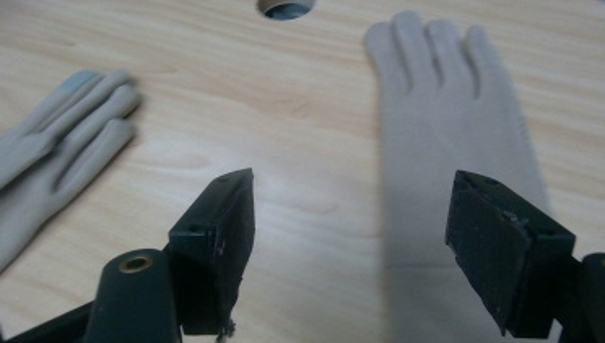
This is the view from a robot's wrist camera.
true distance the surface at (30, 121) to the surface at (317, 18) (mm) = 213
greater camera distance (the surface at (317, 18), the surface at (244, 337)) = surface at (317, 18)
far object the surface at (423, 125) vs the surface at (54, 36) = surface at (54, 36)
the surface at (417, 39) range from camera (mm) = 239
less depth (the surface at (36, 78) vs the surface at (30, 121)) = surface at (30, 121)
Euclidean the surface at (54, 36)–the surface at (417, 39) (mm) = 292
